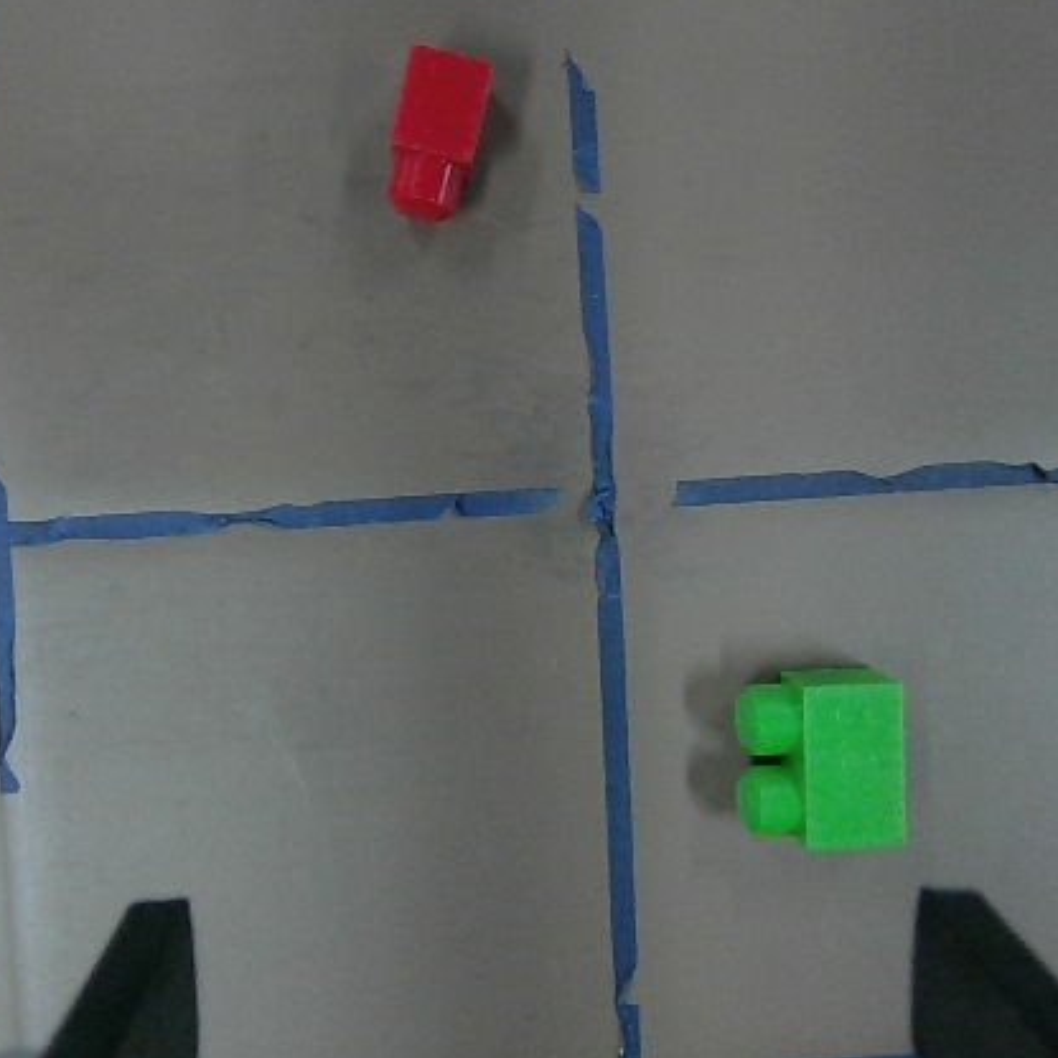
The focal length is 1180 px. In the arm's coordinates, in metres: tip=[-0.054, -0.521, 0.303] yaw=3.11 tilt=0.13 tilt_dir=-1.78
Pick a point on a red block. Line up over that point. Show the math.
Red block: at (438, 133)
Going straight down, the gripper lands at: (477, 653)
Error right in the image ≈ -0.011 m
Error up in the image ≈ 0.193 m
Image right, in the arm's axes = (cos(yaw), sin(yaw)) = (cos(3.11), sin(3.11)) = (-1.000, 0.032)
Image up, in the arm's axes = (-sin(yaw), cos(yaw)) = (-0.032, -1.000)
Move = error right · image right + error up · image up = -0.011 · (-1.000, 0.032) + 0.193 · (-0.032, -1.000) = (0.005, -0.193) m
Goal = tip + move = (-0.054, -0.521) + (0.005, -0.193) = (-0.049, -0.714) m
Length of the move = √(0.005² + (-0.193)²) = 0.193 m
Lined up already (within 0.02 m)? 0.193 ≥ 0.02, so no
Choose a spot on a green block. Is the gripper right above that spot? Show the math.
Green block: at (825, 759)
Going straight down, the gripper lands at: (477, 653)
Error right in the image ≈ 0.126 m
Error up in the image ≈ -0.039 m
Image right, in the arm's axes = (cos(yaw), sin(yaw)) = (cos(3.11), sin(3.11)) = (-1.000, 0.032)
Image up, in the arm's axes = (-sin(yaw), cos(yaw)) = (-0.032, -1.000)
Move = error right · image right + error up · image up = 0.126 · (-1.000, 0.032) + (-0.039) · (-0.032, -1.000) = (-0.125, 0.043) m
Goal = tip + move = (-0.054, -0.521) + (-0.125, 0.043) = (-0.179, -0.478) m
Length of the move = √((-0.125)² + 0.043²) = 0.132 m
Lined up (within 0.02 m)? 0.132 ≥ 0.02, so no
